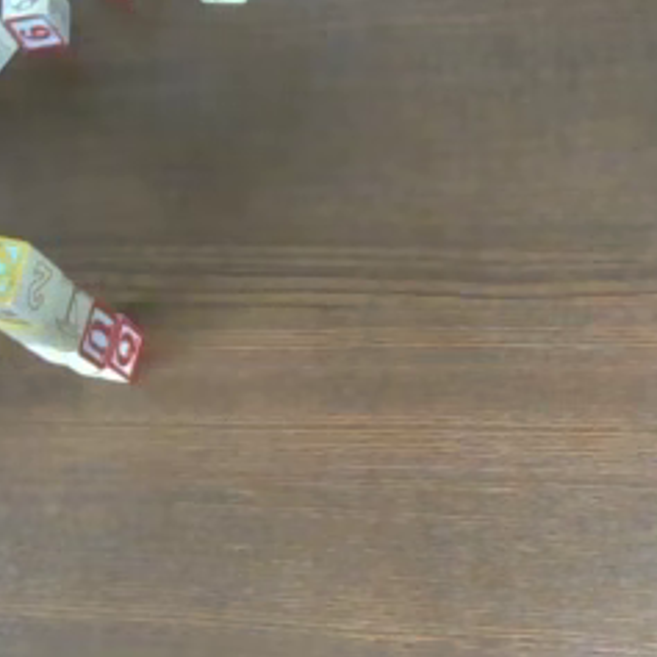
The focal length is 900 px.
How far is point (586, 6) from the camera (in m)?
0.526
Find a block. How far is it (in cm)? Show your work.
Position in the image: (42, 311)
Edges: (22, 345), (70, 280)
Span in pixels = sqrt((70 - 22)**2 + (345 - 280)**2) = 81 px
Physical span ~ 3.9 cm
Distance = focal length * physical span / span in pixels = 900 * 3.9 / 81 = 43.3 cm
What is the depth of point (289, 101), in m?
0.534
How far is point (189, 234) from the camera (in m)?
0.518
